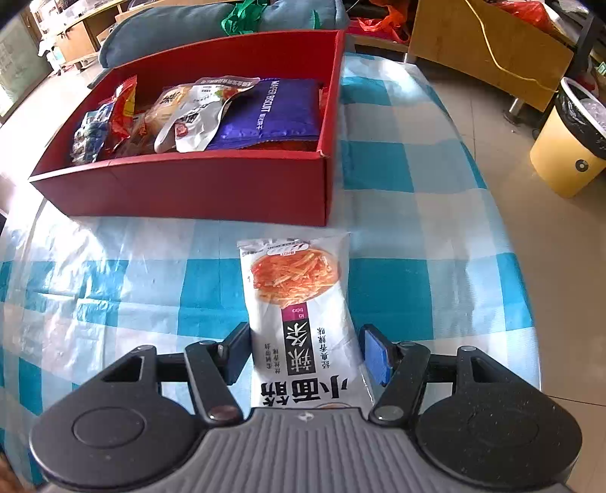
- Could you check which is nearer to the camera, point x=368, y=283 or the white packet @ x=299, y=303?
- the white packet @ x=299, y=303
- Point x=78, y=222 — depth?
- 21.1 centimeters
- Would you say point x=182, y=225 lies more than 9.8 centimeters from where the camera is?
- yes
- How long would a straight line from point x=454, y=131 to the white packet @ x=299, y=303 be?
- 21.4 centimeters
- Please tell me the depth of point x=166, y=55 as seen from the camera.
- 21.7 centimeters
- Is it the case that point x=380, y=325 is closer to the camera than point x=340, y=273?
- no
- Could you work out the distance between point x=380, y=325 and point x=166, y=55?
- 33.4 centimeters
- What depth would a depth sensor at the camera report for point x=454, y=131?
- 21.3 centimeters
